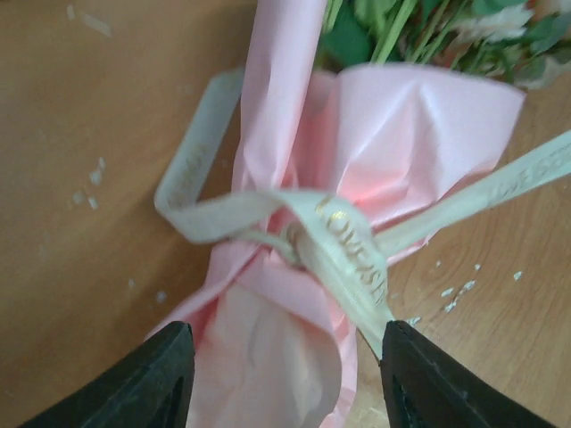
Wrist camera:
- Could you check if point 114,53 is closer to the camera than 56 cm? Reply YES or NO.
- YES
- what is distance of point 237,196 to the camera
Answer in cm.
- 15.4 cm
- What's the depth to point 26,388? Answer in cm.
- 17.6 cm
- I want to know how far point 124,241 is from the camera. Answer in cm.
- 20.6 cm
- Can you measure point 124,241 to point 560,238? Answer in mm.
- 310 mm
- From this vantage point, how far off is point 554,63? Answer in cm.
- 28.1 cm
